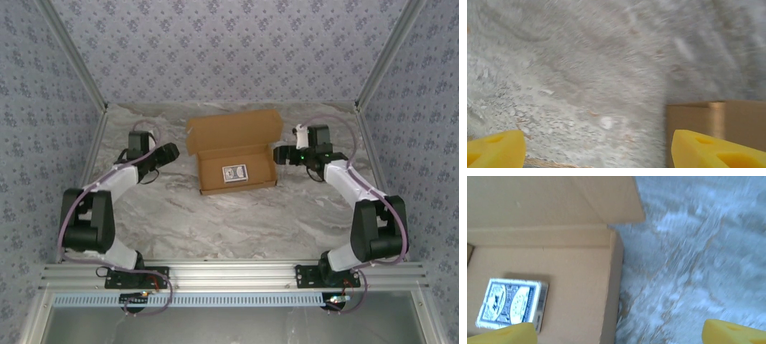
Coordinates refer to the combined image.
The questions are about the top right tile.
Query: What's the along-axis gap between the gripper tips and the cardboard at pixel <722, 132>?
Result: Close to 0.047 meters.
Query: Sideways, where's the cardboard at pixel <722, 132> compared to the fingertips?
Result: About 0.090 meters to the right, I think.
